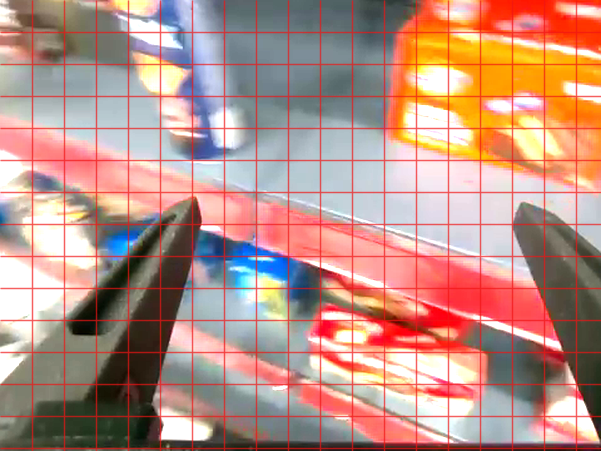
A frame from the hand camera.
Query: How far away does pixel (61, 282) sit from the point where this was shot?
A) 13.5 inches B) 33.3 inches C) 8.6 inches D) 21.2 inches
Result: B
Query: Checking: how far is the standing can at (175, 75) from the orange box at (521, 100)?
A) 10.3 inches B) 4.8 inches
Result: A
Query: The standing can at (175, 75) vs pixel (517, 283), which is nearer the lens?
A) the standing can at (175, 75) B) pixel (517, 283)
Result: B
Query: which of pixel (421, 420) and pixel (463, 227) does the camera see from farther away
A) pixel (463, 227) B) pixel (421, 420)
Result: B
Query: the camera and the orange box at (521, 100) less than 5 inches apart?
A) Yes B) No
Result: B
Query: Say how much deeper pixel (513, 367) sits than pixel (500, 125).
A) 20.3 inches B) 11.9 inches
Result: B
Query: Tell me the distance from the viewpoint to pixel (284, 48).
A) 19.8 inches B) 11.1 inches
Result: A
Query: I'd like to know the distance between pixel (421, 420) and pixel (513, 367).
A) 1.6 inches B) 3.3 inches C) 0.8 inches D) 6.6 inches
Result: D
